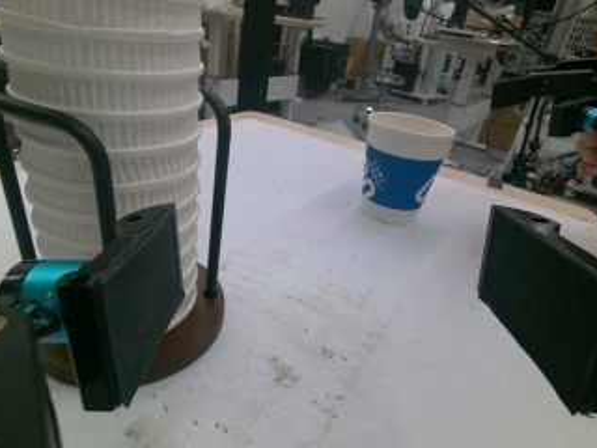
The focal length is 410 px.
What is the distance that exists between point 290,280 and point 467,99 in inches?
100.27

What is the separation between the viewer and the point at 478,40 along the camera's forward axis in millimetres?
1396

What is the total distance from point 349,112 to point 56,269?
3572mm

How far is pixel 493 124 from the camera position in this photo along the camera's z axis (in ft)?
10.133

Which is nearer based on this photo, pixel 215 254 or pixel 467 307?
pixel 215 254

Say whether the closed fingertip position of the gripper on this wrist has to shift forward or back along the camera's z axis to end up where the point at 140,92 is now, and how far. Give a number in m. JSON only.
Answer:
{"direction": "forward", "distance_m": 0.037}

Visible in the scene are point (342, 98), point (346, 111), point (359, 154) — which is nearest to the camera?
point (359, 154)

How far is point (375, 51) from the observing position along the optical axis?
426.0 centimetres

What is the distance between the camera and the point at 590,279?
6.8cm

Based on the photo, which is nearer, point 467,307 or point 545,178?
point 467,307

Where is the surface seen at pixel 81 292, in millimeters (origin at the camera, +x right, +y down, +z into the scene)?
(-35, 11, 64)

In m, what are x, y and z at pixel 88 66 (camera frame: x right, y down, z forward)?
(-0.073, -0.055, 0.139)

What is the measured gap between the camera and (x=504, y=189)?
535mm

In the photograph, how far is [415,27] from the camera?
13.558ft

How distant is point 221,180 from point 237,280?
0.095 m

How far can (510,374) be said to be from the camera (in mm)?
239

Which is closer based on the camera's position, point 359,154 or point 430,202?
point 430,202

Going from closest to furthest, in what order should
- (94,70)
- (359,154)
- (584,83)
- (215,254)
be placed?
(94,70) → (215,254) → (584,83) → (359,154)

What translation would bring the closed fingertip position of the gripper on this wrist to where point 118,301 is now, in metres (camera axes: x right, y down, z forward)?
(-0.040, 0.006, -0.044)

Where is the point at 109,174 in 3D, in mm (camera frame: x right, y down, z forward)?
(-70, -18, 148)

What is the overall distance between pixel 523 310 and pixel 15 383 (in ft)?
0.298

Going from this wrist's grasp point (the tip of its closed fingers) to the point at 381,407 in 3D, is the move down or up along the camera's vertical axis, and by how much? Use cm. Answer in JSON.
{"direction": "down", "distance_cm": 8.7}

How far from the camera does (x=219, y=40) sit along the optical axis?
2148 millimetres

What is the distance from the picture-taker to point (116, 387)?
6.8 cm

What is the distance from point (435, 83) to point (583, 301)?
4711 millimetres

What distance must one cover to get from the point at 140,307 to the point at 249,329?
17.0 cm

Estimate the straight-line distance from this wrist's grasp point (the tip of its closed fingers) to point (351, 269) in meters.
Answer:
0.205
